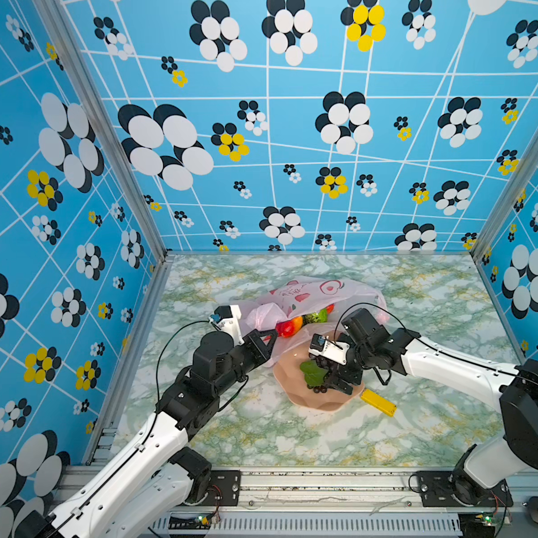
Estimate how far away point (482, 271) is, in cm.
122.9
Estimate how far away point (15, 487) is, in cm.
64.7
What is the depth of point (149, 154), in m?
0.97
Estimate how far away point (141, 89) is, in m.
0.84
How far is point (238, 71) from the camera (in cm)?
80.7
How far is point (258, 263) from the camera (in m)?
1.20
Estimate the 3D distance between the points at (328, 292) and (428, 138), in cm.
52.6
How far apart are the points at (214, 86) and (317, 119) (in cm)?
27.9
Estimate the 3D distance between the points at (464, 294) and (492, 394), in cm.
69.7
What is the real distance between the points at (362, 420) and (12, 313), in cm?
80.7
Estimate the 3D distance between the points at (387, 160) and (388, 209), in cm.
17.8
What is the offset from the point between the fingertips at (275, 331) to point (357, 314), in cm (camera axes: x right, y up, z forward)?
17.6, 4.7, -6.8
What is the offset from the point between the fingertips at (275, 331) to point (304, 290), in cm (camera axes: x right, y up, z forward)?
6.9, 9.0, 17.6
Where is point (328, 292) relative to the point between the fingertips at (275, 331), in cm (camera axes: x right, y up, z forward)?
13.5, 8.7, 15.1
